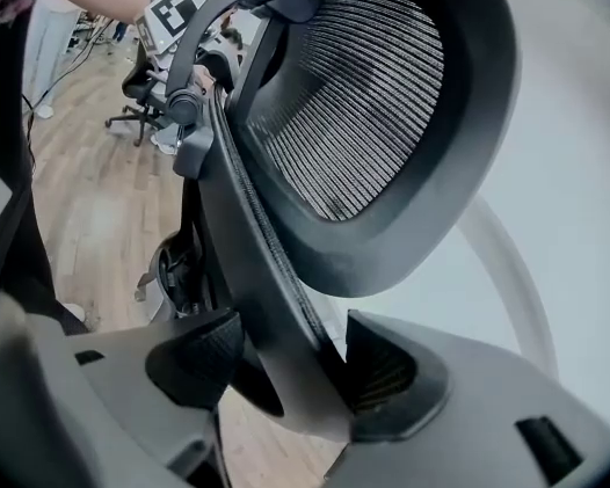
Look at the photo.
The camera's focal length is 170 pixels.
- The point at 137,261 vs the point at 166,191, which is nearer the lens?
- the point at 137,261
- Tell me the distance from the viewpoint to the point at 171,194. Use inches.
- 44.3 in
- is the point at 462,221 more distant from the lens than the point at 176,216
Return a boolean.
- false
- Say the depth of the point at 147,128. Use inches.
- 45.1 in
